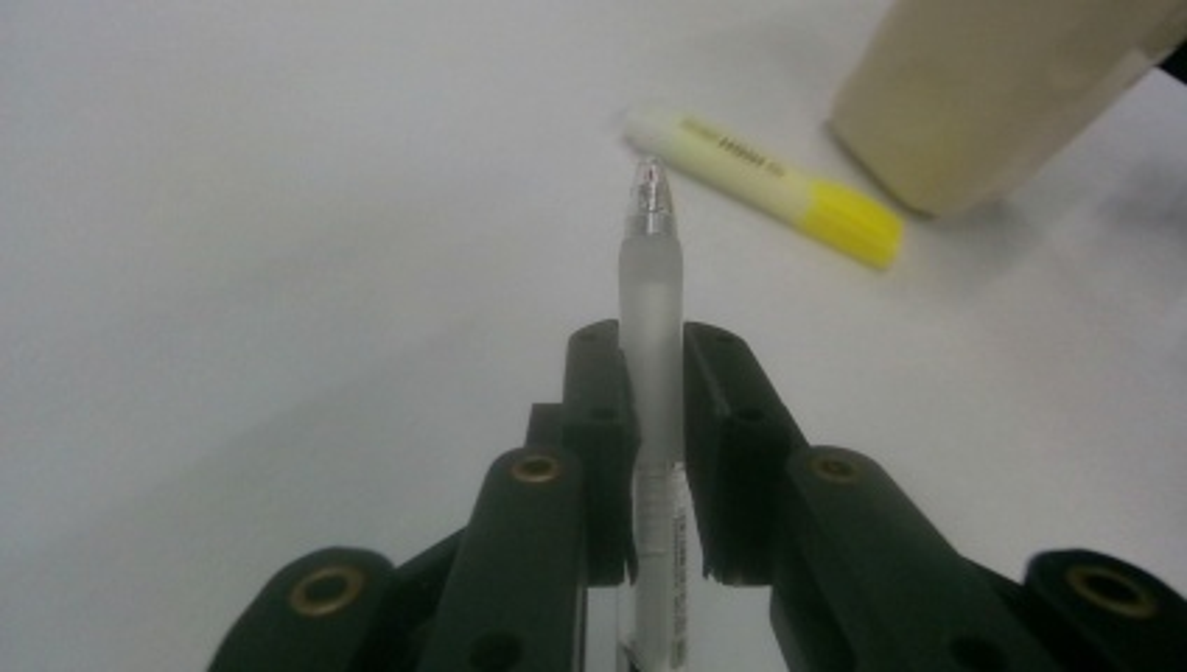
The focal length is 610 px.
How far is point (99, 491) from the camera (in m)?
0.137
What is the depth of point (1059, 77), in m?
0.209
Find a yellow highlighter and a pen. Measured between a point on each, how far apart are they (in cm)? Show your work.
Yellow highlighter: at (827, 208), depth ≈ 24.0 cm
Pen: at (653, 617), depth ≈ 8.5 cm
Difference across the image ≈ 12.3 cm
Depth difference = 24.0 − 8.5 = 15.5 cm
Total distance = √(difference across the image² + depth difference²) = √(12.3² + 15.5²) = 19.8 cm
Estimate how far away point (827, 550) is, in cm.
5.9
